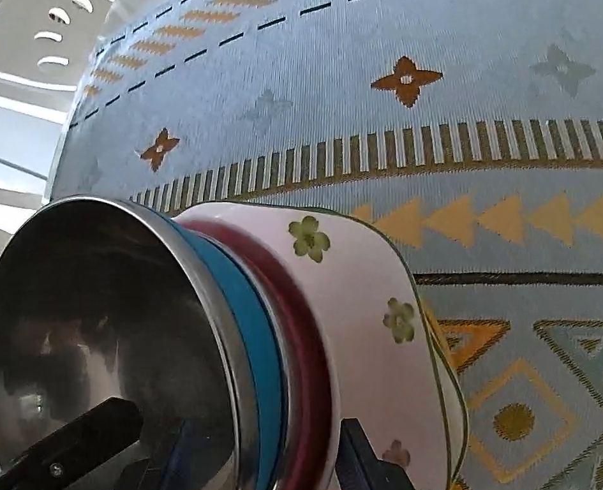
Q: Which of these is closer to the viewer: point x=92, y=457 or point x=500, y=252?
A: point x=92, y=457
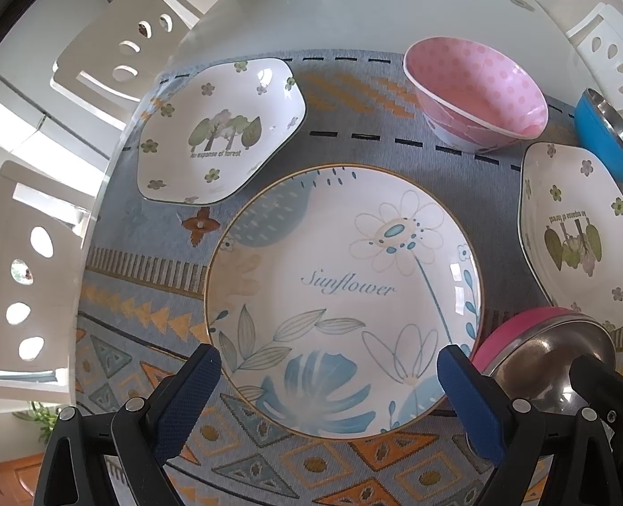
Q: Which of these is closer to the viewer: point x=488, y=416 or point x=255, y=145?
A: point x=488, y=416
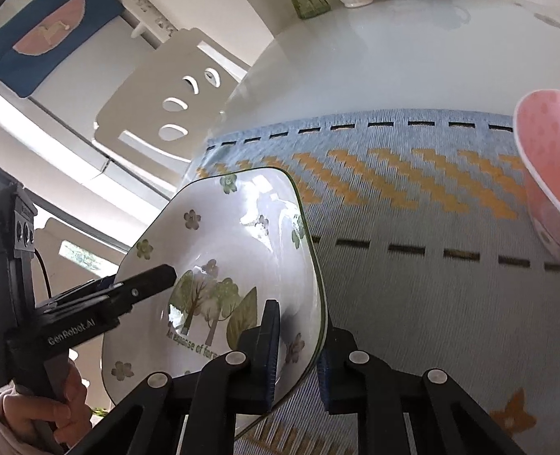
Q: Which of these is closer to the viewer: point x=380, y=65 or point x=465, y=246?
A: point x=465, y=246
